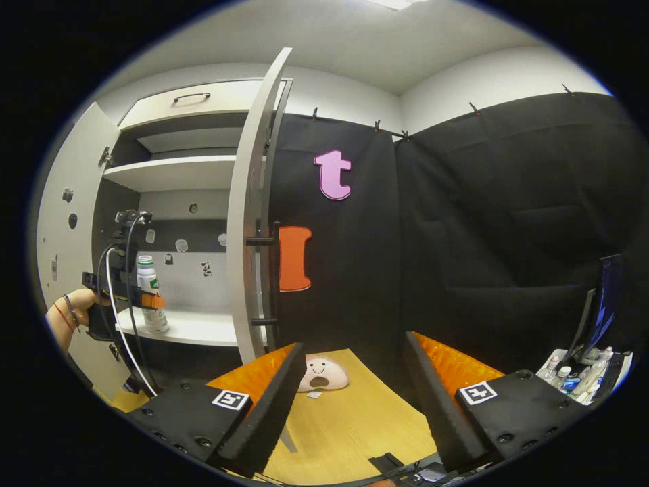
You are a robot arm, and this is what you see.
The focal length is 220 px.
Pixel (220,329) and pixel (499,281): which of them is farther from the lens? Answer: pixel (499,281)
Between pixel (436,205) and pixel (234,381), what's the distance? Round it. Answer: approximately 113 centimetres
Next: depth of pixel (436,205) minus depth of pixel (234,381). Round it. Answer: approximately 90 centimetres
What is the depth separation between pixel (209,193) and pixel (372,178), the farther of the two? Round it. Answer: approximately 42 centimetres
